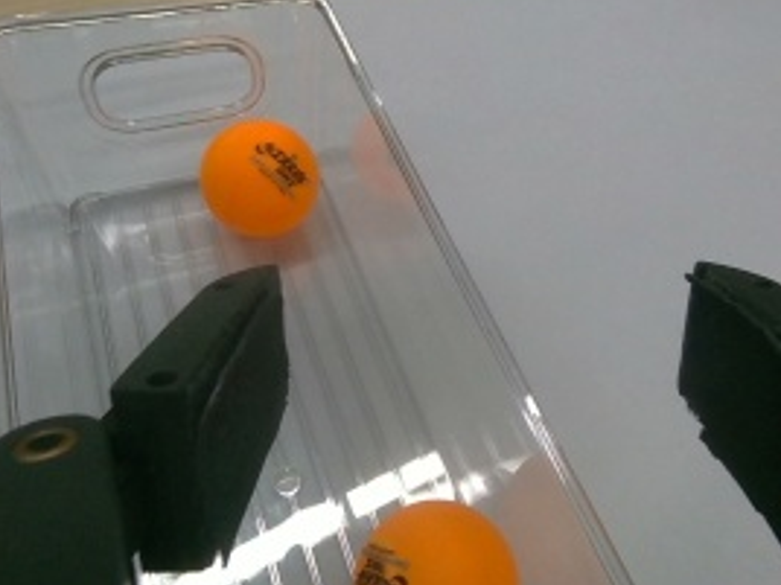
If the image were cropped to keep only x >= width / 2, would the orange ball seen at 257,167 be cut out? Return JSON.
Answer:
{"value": "yes"}
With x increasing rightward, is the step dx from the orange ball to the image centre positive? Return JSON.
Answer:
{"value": "yes"}
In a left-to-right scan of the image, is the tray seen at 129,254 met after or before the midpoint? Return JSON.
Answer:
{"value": "before"}
